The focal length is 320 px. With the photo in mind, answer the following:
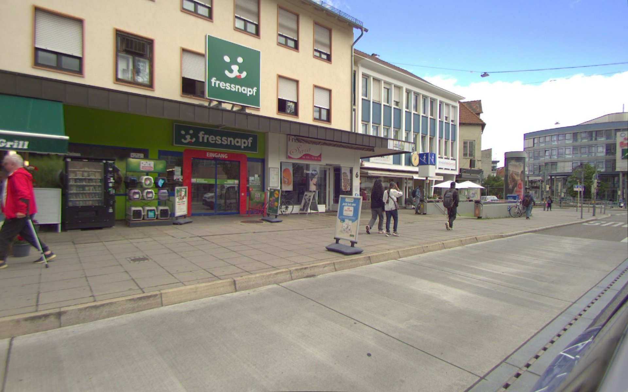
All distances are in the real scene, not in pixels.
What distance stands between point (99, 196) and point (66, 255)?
365 cm

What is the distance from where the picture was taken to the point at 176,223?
34.3 feet

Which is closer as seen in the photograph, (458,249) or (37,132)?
(37,132)

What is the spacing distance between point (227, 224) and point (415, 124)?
20.2 metres

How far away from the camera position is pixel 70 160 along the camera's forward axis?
28.1 ft

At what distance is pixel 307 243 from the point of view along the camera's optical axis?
7692mm

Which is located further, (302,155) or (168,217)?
(302,155)

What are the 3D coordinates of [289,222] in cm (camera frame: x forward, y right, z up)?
(1153, -72, -104)

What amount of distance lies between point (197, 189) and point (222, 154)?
5856 mm

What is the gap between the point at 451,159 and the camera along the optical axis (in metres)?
29.5

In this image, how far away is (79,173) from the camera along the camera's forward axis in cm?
872

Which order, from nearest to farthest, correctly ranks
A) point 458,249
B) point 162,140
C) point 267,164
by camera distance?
point 458,249 → point 162,140 → point 267,164

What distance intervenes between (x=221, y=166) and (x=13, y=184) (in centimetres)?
1333

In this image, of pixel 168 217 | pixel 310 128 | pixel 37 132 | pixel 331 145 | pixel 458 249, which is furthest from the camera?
pixel 331 145

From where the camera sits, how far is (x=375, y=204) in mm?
9942

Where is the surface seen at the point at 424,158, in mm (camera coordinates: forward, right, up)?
(20400, 7190, 2037)

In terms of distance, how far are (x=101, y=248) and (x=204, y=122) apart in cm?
681

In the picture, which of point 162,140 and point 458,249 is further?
point 162,140

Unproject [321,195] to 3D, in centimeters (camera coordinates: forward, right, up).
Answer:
(1794, 64, -16)

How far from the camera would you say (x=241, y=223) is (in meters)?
10.8

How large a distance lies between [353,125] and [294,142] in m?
4.44

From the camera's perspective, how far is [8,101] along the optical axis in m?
7.10

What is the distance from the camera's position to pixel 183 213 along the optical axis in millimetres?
10712
